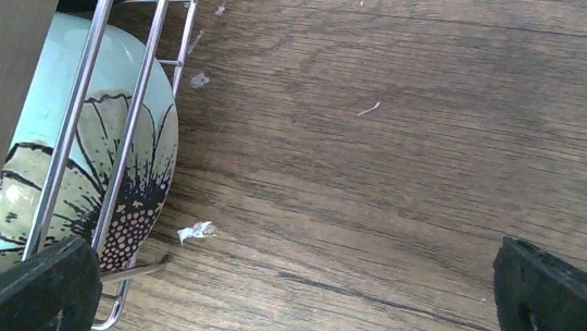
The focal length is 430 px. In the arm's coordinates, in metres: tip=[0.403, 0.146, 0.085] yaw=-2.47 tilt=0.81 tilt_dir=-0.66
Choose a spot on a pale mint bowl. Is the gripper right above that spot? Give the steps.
Pale mint bowl: pixel (78, 186)
Going straight down, the gripper lands at: (340, 265)
Offset right in the picture ≈ -0.069 m
Offset up in the picture ≈ 0.022 m
Picture right, in the arm's axes = (cos(yaw), sin(yaw)) = (cos(-2.47), sin(-2.47)) = (-0.783, -0.622)
Picture up, in the arm's axes = (-sin(yaw), cos(yaw)) = (0.622, -0.783)
Move = offset right × picture right + offset up × picture up = -0.069 × (-0.783, -0.622) + 0.022 × (0.622, -0.783) = (0.068, 0.026) m
New position = tip + move = (0.403, 0.146) + (0.068, 0.026) = (0.471, 0.172) m
Distance to move = √(0.068² + 0.026²) = 0.073 m
Lined up (within 0.02 m)? 0.073 ≥ 0.02, so no
